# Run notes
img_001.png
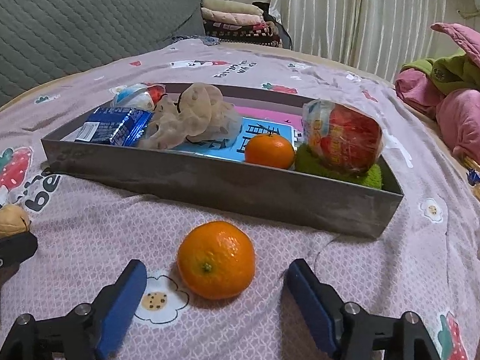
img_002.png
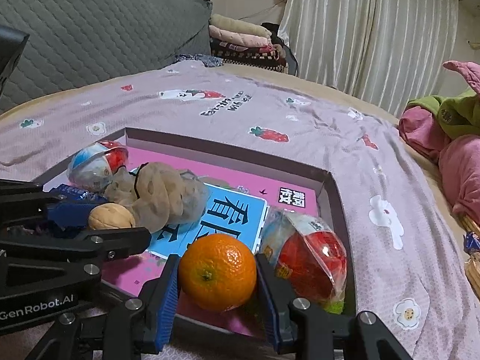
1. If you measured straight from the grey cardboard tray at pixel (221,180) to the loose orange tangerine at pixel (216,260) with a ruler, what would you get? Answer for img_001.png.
Roughly 5.6cm.
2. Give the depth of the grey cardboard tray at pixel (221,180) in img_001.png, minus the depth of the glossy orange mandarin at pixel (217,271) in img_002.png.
4.3cm.
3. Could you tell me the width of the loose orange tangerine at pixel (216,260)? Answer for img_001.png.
Roughly 3.8cm.
